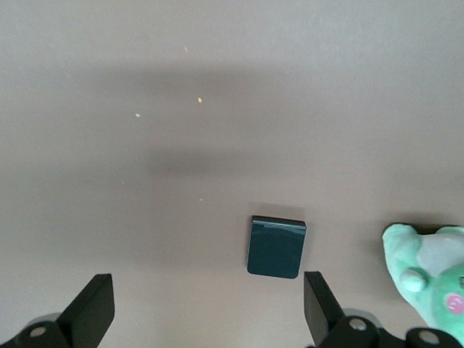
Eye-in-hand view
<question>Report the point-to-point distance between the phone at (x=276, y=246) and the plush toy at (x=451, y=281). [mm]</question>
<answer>~196 mm.</answer>
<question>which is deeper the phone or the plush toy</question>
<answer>The phone.</answer>
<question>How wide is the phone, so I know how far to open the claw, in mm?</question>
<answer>~70 mm.</answer>
